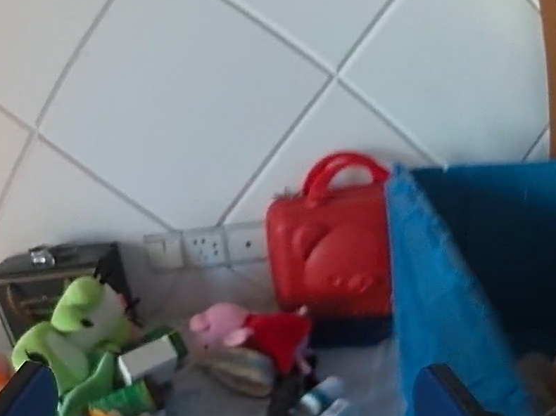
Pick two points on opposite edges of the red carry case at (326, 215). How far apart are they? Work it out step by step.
Real size ≈ 27.8 cm
Endpoints: (325, 156), (328, 317)
Size in pixels = √((328 - 325)² + (317 - 156)²) = 161 px
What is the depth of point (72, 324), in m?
0.600
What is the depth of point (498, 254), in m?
0.593
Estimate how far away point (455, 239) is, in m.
0.604
